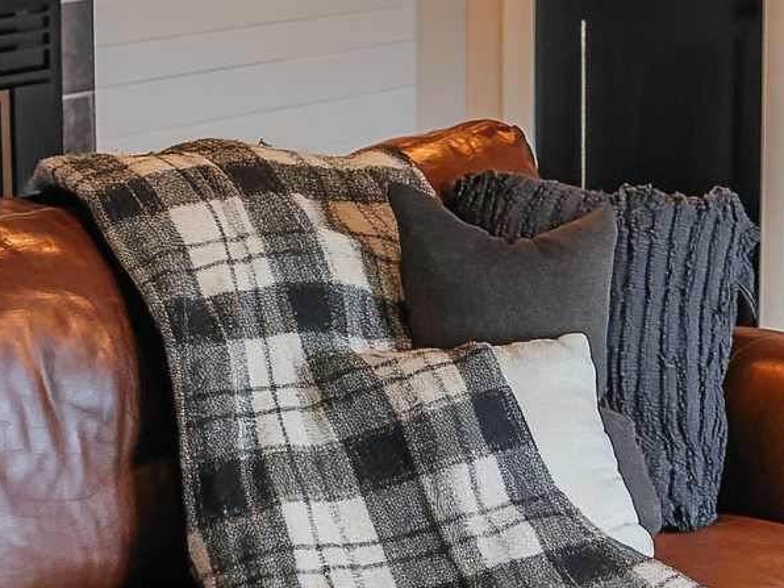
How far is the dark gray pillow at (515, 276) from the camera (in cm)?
276.4
